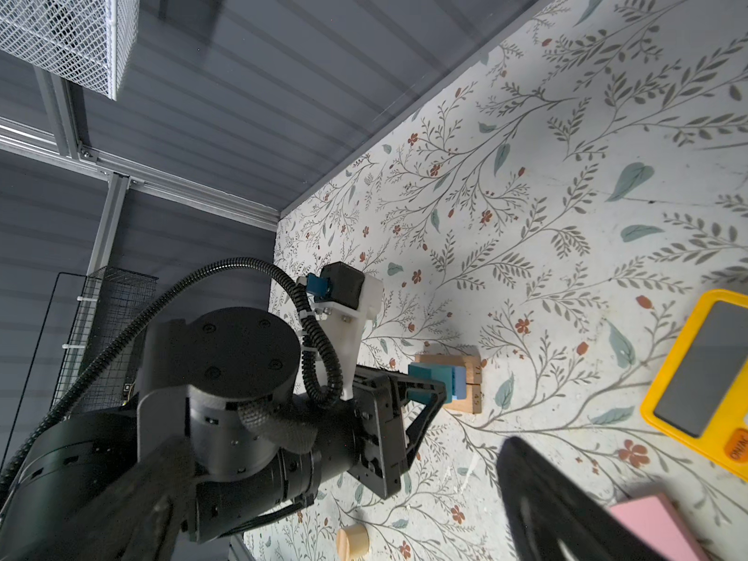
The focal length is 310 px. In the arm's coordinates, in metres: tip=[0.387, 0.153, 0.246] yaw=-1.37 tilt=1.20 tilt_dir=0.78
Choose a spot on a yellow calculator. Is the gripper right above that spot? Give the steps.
Yellow calculator: at (705, 388)
Spot straight below the gripper: (614, 434)
Gap right in the picture: about 0.055 m
Gap up in the picture: about 0.023 m
Picture right, in the arm's axes = (cos(yaw), sin(yaw)) = (cos(-1.37), sin(-1.37)) = (0.199, -0.980)
Picture up, in the arm's axes = (-sin(yaw), cos(yaw)) = (0.980, 0.199)
Move = gap right * picture right + gap up * picture up = 0.055 * (0.199, -0.980) + 0.023 * (0.980, 0.199) = (0.033, -0.049) m
Goal = tip + move = (0.387, 0.153) + (0.033, -0.049) = (0.420, 0.104) m
Distance to move = sqrt(0.033^2 + (-0.049)^2) = 0.059 m
Lined up (within 0.02 m)? 0.059 >= 0.02, so no
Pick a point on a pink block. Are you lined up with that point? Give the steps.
Pink block: at (649, 517)
Spot straight below the gripper: (614, 434)
Gap right in the picture: about 0.009 m
Gap up in the picture: about -0.043 m
Picture right, in the arm's axes = (cos(yaw), sin(yaw)) = (cos(-1.37), sin(-1.37)) = (0.199, -0.980)
Picture up, in the arm's axes = (-sin(yaw), cos(yaw)) = (0.980, 0.199)
Move = gap right * picture right + gap up * picture up = 0.009 * (0.199, -0.980) + (-0.043) * (0.980, 0.199) = (-0.040, -0.017) m
Goal = tip + move = (0.387, 0.153) + (-0.040, -0.017) = (0.347, 0.136) m
Distance to move = sqrt((-0.040)^2 + (-0.017)^2) = 0.043 m
Lined up (within 0.02 m)? 0.043 >= 0.02, so no
